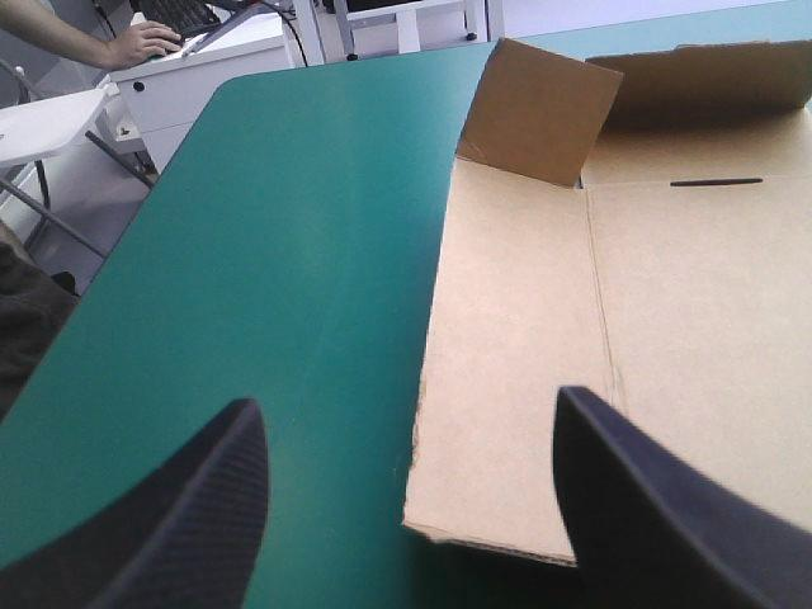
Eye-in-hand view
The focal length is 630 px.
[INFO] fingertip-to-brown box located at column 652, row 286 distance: 30.5 cm
